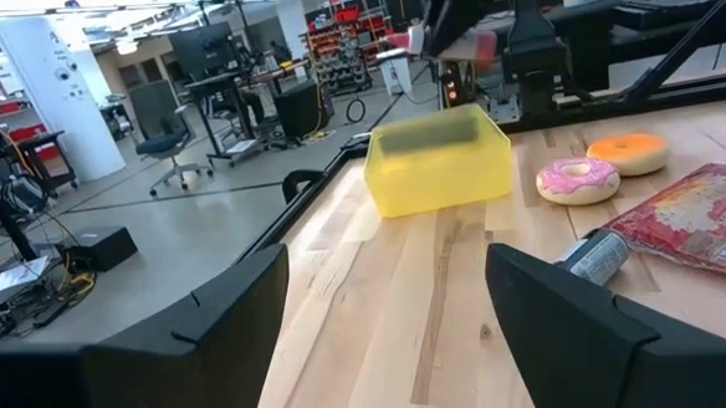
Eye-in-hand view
the pink donut depth along approach from fingertips (inches) ... 12.5
forward gripper travel left to the red snack bag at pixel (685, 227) (inches) ... 8.1
